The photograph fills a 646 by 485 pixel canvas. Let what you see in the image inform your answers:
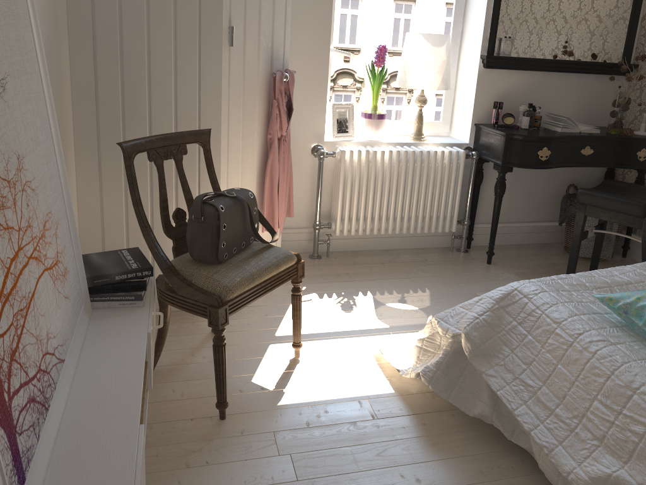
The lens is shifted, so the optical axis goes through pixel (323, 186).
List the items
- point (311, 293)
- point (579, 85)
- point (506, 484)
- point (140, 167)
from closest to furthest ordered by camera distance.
point (506, 484), point (140, 167), point (311, 293), point (579, 85)

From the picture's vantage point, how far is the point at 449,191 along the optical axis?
11.3 ft

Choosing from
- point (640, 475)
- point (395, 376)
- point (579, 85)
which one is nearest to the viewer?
point (640, 475)

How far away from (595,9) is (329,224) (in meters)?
2.15

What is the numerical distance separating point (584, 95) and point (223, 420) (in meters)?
3.04

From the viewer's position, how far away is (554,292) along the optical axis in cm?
187

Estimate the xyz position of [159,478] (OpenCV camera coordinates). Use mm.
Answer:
(-483, 861, 1642)

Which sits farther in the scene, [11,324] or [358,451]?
[358,451]

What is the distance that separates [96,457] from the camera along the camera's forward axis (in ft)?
3.65

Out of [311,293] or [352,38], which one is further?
[352,38]

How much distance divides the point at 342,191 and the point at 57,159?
1913mm

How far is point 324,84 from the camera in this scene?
3197 millimetres

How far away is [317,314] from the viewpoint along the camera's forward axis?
2.68 metres

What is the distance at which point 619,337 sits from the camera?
1601 mm

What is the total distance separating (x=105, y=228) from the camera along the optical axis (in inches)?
96.8

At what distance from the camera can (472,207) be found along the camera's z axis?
360 centimetres

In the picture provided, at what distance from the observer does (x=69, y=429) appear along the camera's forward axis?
3.89 feet

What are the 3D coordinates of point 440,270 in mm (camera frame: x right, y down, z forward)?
(691, 497, 3288)

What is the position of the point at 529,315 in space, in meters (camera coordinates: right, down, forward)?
(0.68, 0.43, 1.84)

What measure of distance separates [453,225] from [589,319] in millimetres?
1793

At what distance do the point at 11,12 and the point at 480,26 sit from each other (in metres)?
2.78

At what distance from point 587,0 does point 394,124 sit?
1411 mm

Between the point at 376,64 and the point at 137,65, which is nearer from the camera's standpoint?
the point at 137,65
